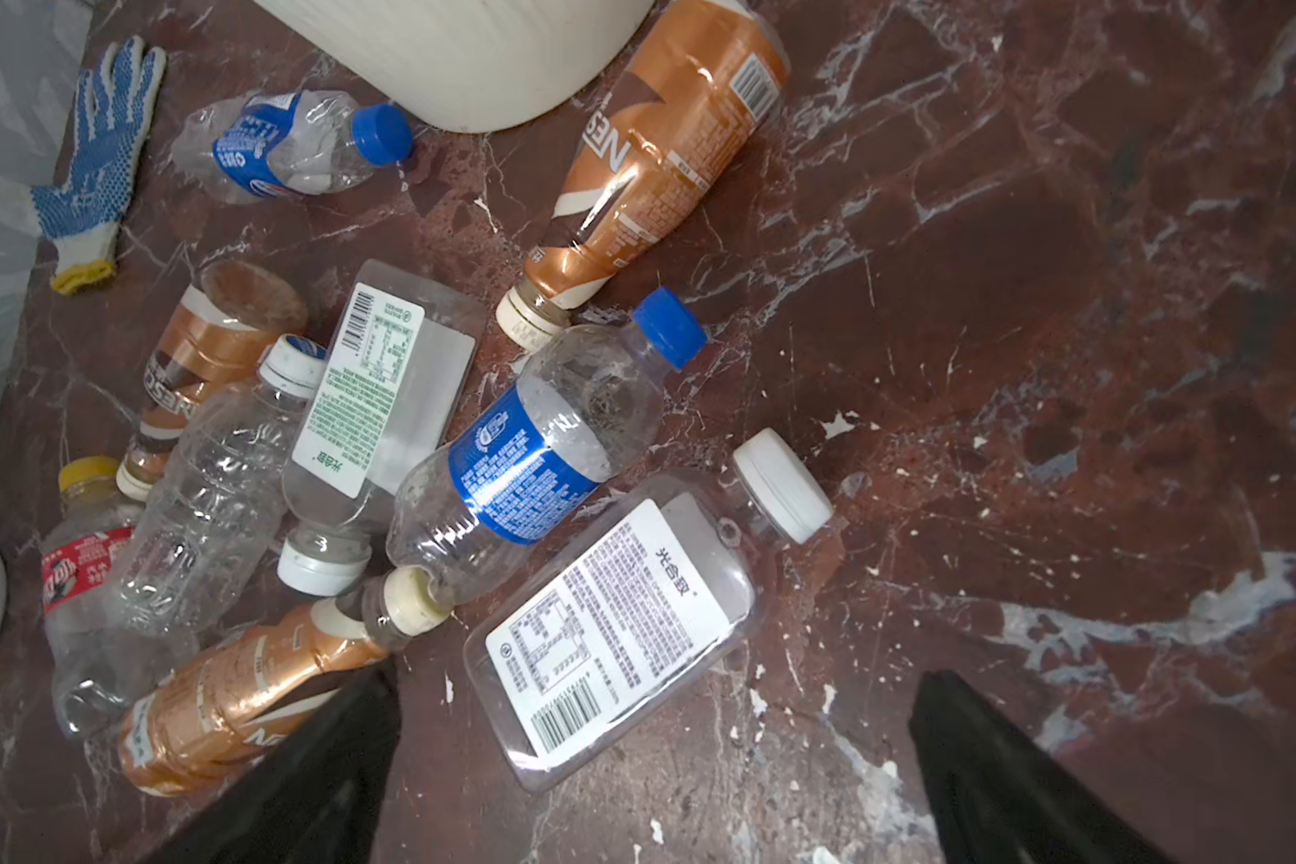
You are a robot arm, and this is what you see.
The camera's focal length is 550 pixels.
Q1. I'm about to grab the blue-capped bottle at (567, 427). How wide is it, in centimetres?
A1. 5.2

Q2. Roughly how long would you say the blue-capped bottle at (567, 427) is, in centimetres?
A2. 15.6

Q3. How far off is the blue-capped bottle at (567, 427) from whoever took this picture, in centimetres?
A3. 21.9

